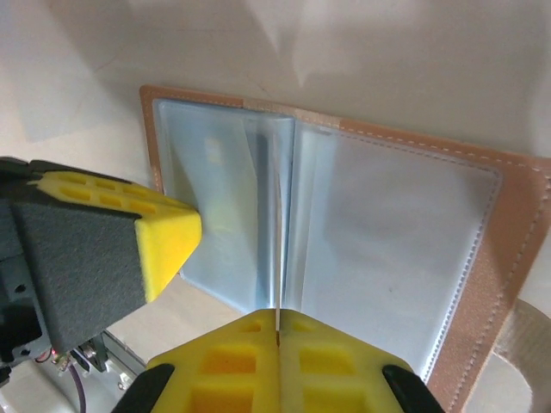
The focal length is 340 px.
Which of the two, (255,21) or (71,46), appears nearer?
(255,21)

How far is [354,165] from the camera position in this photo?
0.372ft

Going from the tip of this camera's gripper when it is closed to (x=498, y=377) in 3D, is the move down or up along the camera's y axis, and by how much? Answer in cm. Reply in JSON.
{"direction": "down", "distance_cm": 2.3}

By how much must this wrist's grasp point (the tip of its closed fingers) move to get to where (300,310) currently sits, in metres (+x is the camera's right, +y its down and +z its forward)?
(0.011, 0.012, 0.056)

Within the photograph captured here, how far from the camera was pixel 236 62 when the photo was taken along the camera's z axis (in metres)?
0.126

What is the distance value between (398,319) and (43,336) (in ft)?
0.421

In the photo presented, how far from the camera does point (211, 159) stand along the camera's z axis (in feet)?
0.460

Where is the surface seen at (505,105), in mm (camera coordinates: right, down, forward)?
(58, -25, 83)

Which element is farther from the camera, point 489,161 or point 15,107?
point 15,107

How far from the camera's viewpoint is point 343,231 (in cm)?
12.5

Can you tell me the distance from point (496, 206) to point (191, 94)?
0.393ft

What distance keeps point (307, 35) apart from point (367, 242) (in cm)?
7.2

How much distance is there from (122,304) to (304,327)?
7.9 cm

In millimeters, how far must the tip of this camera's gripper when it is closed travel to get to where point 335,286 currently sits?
48

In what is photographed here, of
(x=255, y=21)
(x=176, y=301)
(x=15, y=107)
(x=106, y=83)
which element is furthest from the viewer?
(x=15, y=107)

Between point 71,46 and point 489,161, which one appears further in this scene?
point 71,46

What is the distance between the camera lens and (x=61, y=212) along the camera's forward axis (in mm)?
106

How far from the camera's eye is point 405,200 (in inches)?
4.23

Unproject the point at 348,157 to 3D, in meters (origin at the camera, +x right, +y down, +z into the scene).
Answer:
(0.025, -0.017, 0.114)

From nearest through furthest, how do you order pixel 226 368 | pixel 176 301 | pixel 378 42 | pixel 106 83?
pixel 226 368 → pixel 378 42 → pixel 106 83 → pixel 176 301

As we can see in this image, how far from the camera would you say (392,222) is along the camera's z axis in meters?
0.113

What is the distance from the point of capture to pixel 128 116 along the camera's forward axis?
181 millimetres

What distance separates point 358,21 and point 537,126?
54 millimetres

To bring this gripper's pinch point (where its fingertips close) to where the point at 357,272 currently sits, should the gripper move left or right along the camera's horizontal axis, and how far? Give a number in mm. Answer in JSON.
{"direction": "right", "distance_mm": 30}

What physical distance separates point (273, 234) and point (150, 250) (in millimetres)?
47

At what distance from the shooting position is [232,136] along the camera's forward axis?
5.08 inches

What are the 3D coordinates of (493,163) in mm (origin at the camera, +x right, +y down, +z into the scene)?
(58, -11, 88)
